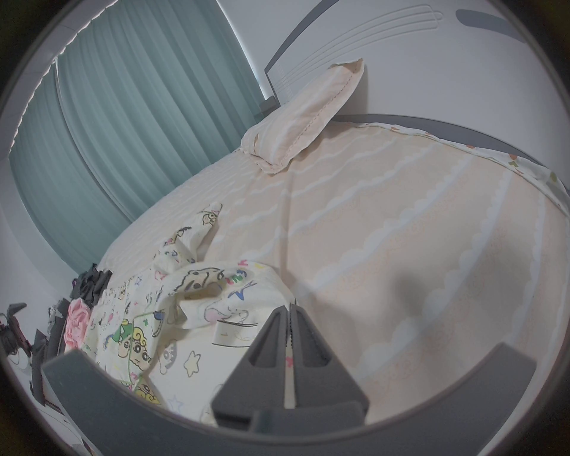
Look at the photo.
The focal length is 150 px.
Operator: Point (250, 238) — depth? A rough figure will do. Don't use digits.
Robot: Twenty centimetres
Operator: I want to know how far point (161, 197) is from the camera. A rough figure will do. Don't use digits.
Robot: One hundred twenty-two centimetres
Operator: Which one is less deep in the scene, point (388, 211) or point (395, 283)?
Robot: Point (395, 283)
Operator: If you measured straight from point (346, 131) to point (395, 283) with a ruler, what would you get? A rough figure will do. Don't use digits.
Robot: Forty-five centimetres
